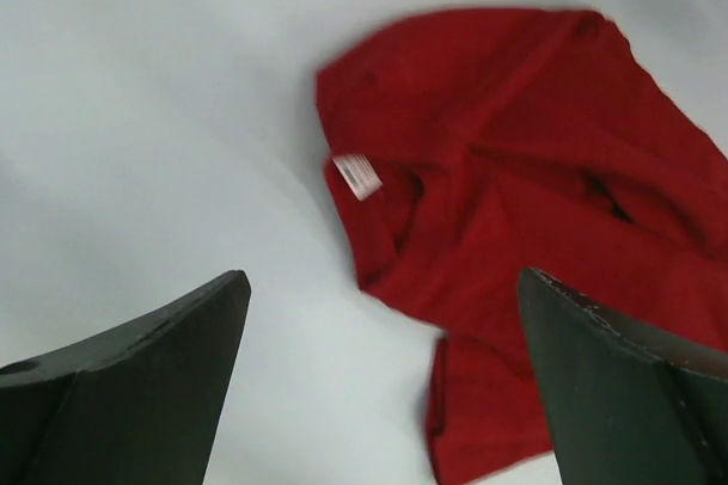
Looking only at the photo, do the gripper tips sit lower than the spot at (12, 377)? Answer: no
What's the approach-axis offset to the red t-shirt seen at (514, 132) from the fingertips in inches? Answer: around 5.1 inches
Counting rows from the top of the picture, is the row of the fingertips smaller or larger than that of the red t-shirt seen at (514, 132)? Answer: larger
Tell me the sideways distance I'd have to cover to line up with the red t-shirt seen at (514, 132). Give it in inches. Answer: 3.0 inches right
